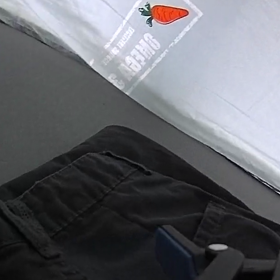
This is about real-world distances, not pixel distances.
From the spot at x=218, y=88 to the spot at x=168, y=90 it is 8.4 centimetres.
The range from the camera to the spot at x=218, y=88 is 52.0 centimetres.
Seen from the camera, the spot at x=76, y=75 lies at a depth of 54.5 centimetres.
Of the spot at x=168, y=90 and the spot at x=93, y=149, the one in front from the camera's view is the spot at x=93, y=149.
From where the picture was taken, the spot at x=215, y=164 is about 54.5 centimetres away.
